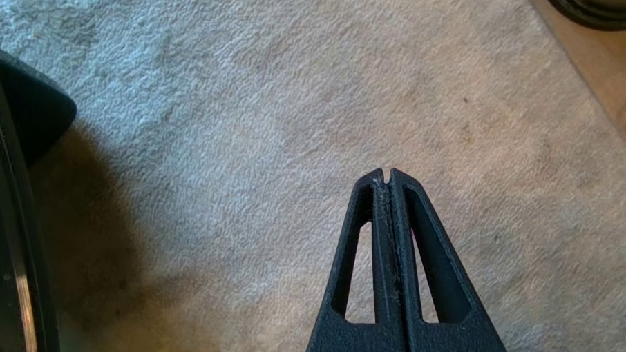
Input: For this image, determine the depth of the surface at (128, 137).
Output: 644mm
Input: In the actual world, the surface at (463, 185) is how far from the surface at (606, 330)?
Output: 294mm
Input: What's the distance to the surface at (463, 185) from the camera position?
Output: 613mm
Input: What depth would a depth sensor at the camera report for the surface at (571, 246)?
Output: 603mm
Input: How far does the surface at (156, 141) lie from the point of view of this shot?
Output: 641mm
Input: Camera distance of the surface at (558, 91)?
Output: 605mm
Input: Tell me how far into the scene the surface at (606, 330) sits, measured from the camera.
Output: 599mm
Input: From where this photo was taken, how far away is the surface at (579, 288)?
Output: 602mm
